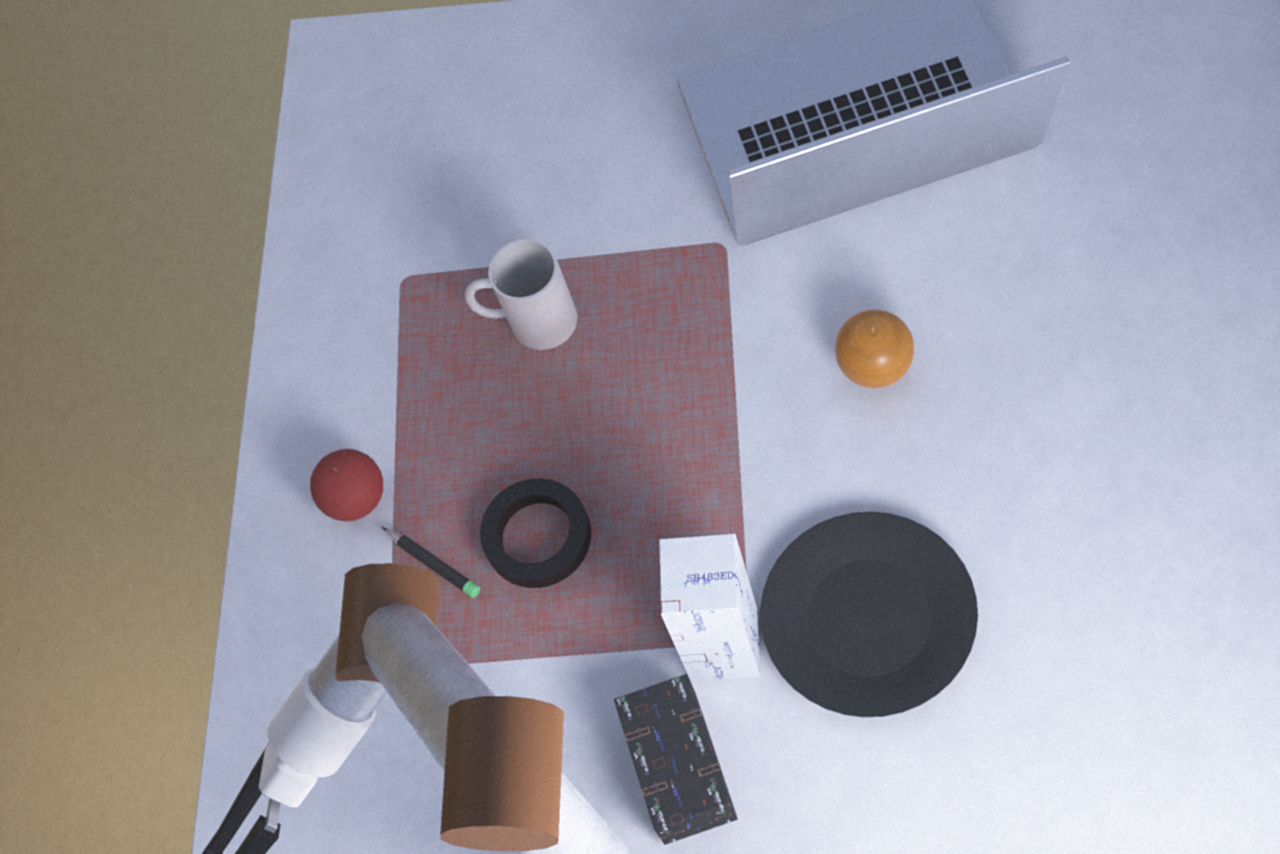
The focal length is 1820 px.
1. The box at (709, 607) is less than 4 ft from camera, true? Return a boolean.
False
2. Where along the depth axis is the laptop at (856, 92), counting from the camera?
6.8 ft
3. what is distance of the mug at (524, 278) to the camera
6.5 ft
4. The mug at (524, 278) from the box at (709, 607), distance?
1.7 ft
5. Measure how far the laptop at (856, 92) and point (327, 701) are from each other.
3.4 ft
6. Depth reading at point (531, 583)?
6.1 ft
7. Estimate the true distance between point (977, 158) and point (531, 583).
2.2 ft
